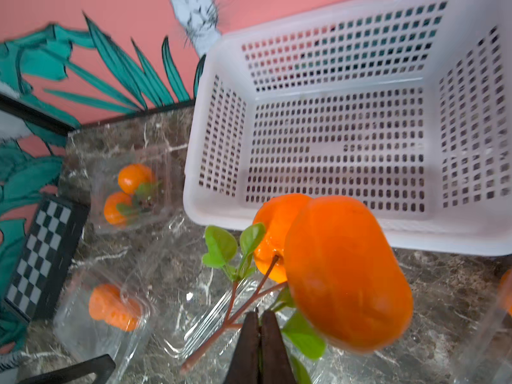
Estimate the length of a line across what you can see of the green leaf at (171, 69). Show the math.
True size ≈ 12.6 cm
Opposite edges: (162, 43), (183, 101)
Apparent size = sqrt((183 - 162)^2 + (101 - 43)^2) = 62 px
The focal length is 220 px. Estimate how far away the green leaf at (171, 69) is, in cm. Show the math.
Depth = focal length * true size / apparent size = 220 * 12.6 / 62 = 44.7 cm
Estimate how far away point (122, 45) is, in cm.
37.2
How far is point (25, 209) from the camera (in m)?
0.541
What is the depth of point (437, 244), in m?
0.193
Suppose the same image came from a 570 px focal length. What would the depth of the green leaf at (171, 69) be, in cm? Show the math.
Depth = focal length * true size / apparent size = 570 * 12.6 / 62 = 115.8 cm
